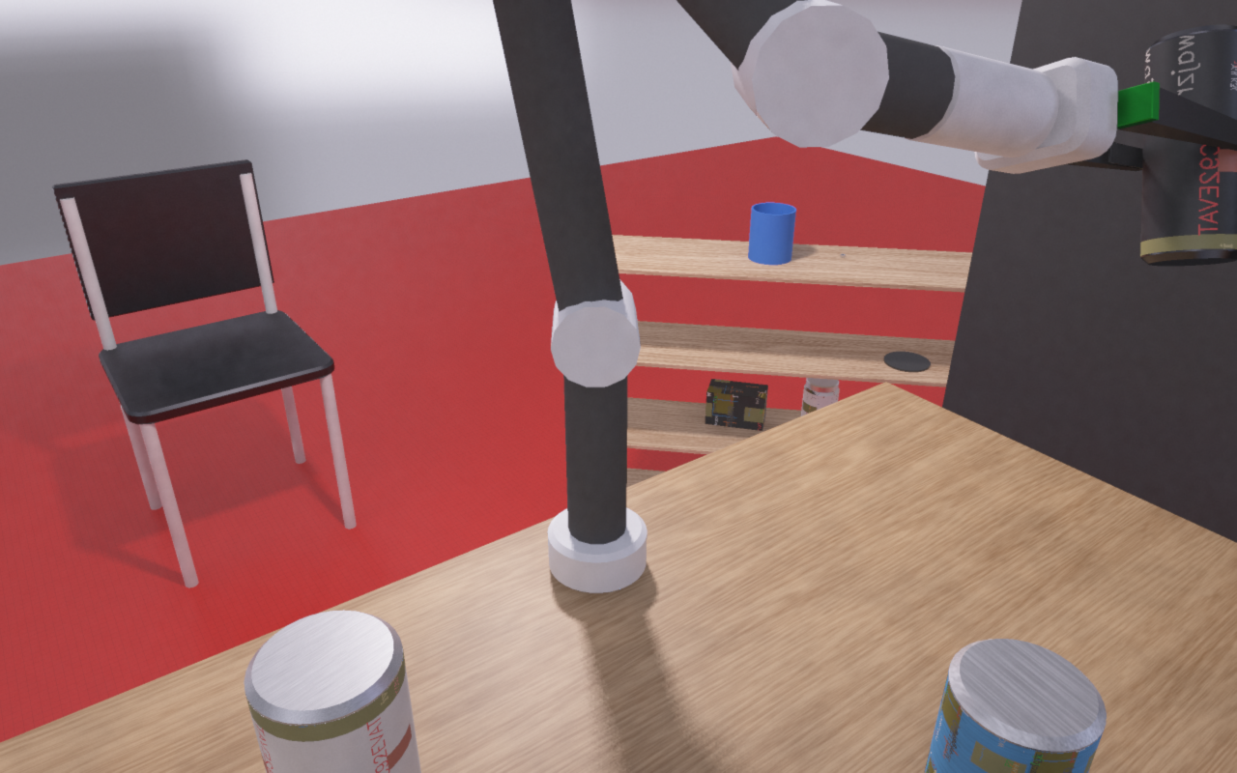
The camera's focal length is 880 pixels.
Out of the can at pixel [1190, 171] and the point at [111, 261], closest to the camera is the can at pixel [1190, 171].
Between the point at [218, 213] and the point at [1133, 741], the nearer to the camera turns out to be the point at [1133, 741].
Between the point at [609, 478] and the point at [310, 484], the nearer to the camera turns out to be the point at [609, 478].
